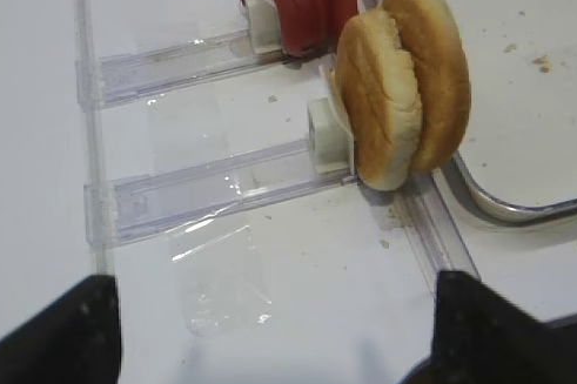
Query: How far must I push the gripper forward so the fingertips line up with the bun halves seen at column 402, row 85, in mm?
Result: 144 mm
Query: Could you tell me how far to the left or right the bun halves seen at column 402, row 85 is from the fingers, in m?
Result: Right 0.057 m
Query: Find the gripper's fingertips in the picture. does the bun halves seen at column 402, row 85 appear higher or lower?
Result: Higher
